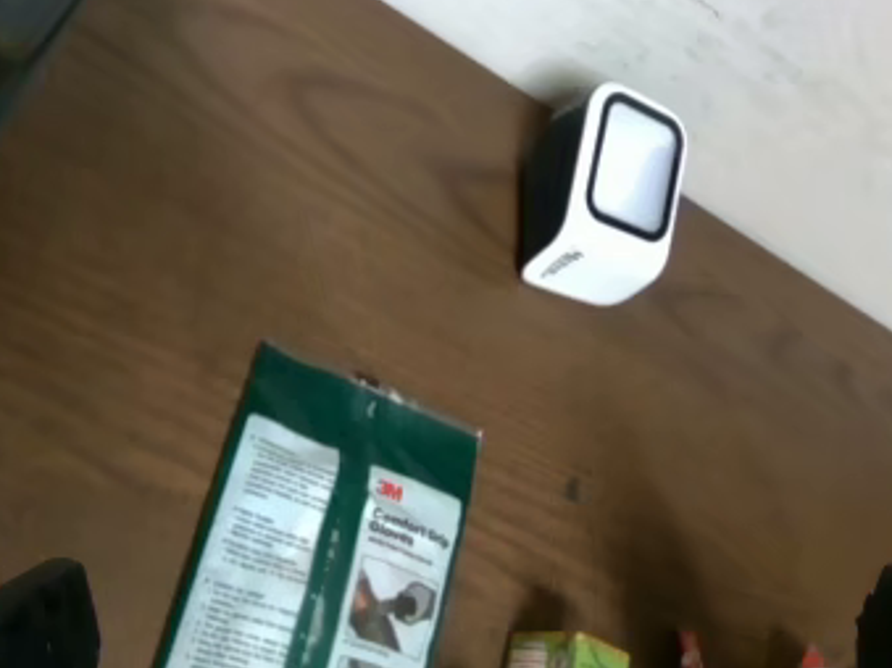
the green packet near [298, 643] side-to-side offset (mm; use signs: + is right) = -79
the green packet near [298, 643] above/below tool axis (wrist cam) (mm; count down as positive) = 237
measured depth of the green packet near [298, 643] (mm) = 389
